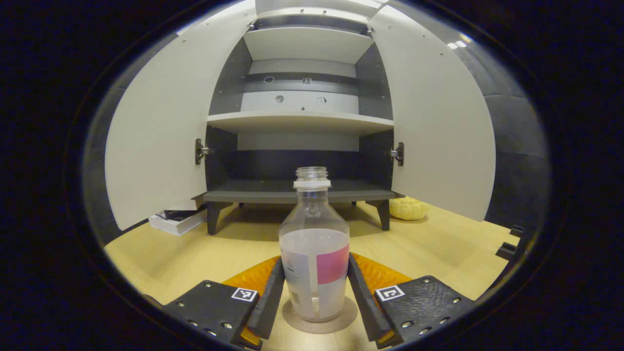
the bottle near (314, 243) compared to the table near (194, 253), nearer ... The bottle.
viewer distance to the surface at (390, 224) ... 17.1 inches.
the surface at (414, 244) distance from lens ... 12.2 inches.
